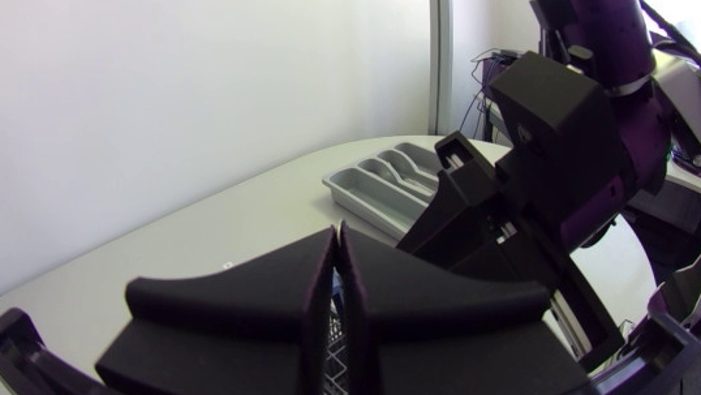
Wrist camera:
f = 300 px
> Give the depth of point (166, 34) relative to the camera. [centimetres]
48.1 cm
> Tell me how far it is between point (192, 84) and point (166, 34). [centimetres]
13.7 cm
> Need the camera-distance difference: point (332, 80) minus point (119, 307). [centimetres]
46.9 cm
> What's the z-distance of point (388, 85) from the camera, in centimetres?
104.3 cm
